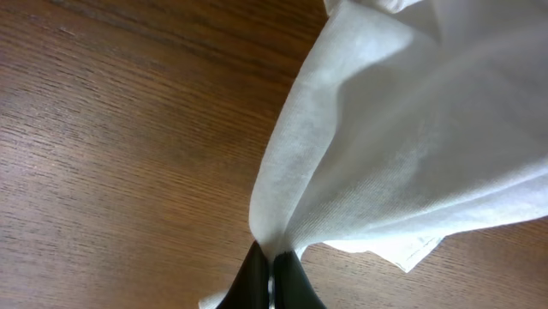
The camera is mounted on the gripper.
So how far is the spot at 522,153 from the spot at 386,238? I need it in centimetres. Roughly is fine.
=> Just about 8 cm.
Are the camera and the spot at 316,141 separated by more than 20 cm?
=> no
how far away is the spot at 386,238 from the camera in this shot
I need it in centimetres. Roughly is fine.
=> 16 cm.
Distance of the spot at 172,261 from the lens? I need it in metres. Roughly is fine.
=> It's roughly 0.17 m from the lens.
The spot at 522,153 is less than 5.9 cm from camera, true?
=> no
